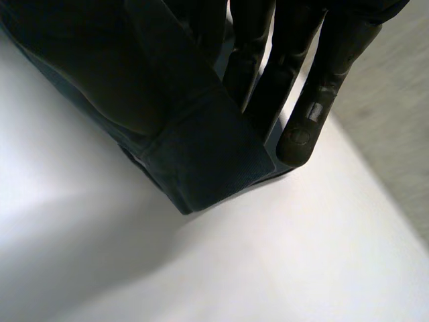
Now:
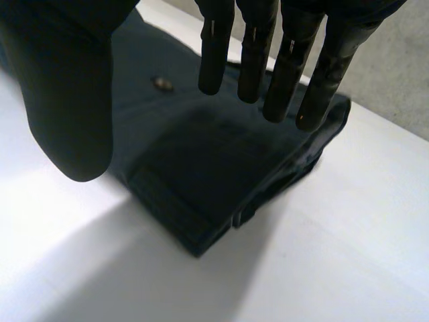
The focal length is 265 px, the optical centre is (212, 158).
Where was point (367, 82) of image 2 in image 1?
[379, 146]
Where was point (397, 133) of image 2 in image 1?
[381, 200]
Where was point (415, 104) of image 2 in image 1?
[408, 183]
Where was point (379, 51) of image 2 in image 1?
[401, 126]
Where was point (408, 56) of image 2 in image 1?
[422, 142]
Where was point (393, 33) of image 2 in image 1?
[419, 117]
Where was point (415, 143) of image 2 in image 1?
[390, 215]
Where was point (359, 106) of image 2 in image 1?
[363, 163]
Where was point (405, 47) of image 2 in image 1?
[424, 133]
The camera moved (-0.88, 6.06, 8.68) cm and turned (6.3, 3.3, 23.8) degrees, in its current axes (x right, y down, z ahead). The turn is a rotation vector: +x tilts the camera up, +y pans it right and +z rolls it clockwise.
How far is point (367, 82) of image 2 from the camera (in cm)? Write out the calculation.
Same point in image 1: (379, 146)
Lens distortion: small
Corrected for the turn = (379, 146) rotated by (-6.3, -3.3, -23.8) degrees = (345, 114)
Parallax in y = 114 - 82 = 32 px
Pixels from centre = 114 - 158 = -44 px
Depth = (focal length * move down - pixels from centre * move ahead) / parallax = (265 * 6.06 - (-44) * 8.68) / 32 = (1605.9 - (-381.92)) / 32 = 1987.82 / 32 = 62.1 cm
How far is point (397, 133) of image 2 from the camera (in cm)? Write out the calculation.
Same point in image 1: (381, 200)
Lens distortion: small
Corrected for the turn = (381, 200) rotated by (-6.3, -3.3, -23.8) degrees = (370, 160)
Parallax in x = 370 - 397 = -27 px
Pixels from centre = 370 - 212 = 158 px
Depth = (focal length * move right - pixels from centre * move ahead) / parallax = (265 * (-0.88) - 158 * 8.68) / (-27) = (-233.2 - 1371.44) / (-27) = -1604.64 / (-27) = 59.4 cm
